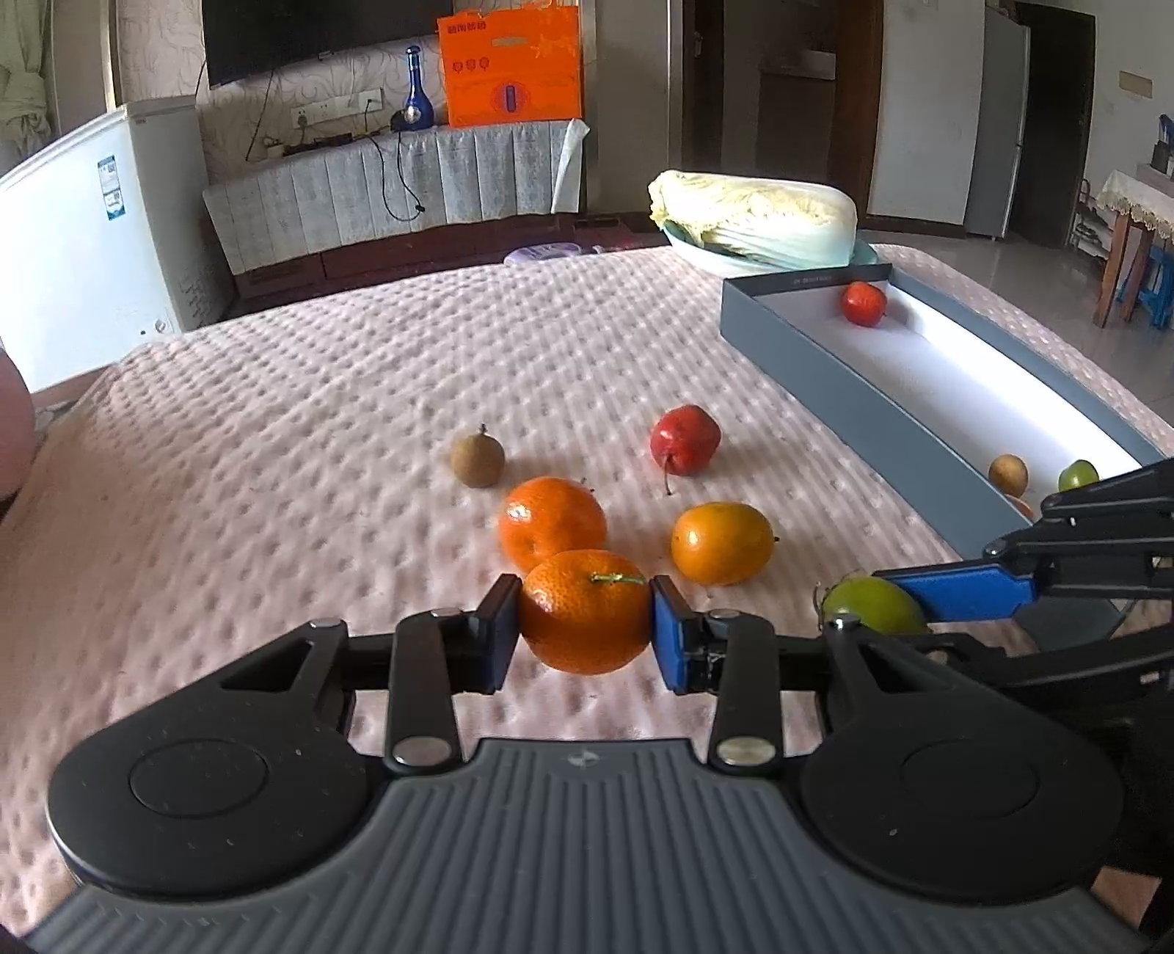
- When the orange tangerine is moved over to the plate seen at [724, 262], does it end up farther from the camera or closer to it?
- Farther
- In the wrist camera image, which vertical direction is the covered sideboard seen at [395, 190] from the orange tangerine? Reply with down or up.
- Up
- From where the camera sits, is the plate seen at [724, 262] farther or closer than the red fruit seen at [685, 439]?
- Farther
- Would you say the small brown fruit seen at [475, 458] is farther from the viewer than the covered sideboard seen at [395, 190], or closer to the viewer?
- Closer
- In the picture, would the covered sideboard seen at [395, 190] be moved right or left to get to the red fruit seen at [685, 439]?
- Right
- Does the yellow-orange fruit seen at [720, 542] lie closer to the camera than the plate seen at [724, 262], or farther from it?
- Closer
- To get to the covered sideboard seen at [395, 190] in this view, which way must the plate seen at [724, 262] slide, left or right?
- Left
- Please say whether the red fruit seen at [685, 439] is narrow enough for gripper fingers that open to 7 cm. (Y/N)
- Y
